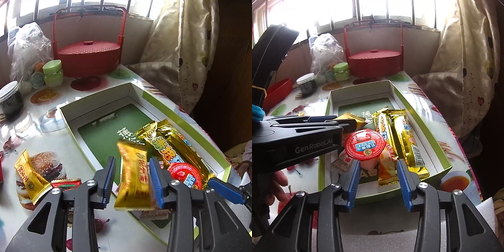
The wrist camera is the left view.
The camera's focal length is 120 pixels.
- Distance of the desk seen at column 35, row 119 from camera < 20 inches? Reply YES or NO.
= YES
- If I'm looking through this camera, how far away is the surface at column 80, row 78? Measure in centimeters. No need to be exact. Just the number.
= 30
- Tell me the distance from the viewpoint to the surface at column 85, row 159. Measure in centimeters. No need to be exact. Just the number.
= 15
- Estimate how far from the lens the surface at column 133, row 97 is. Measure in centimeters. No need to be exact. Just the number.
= 24
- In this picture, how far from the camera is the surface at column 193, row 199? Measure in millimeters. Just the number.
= 57
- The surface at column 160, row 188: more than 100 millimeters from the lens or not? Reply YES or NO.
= NO
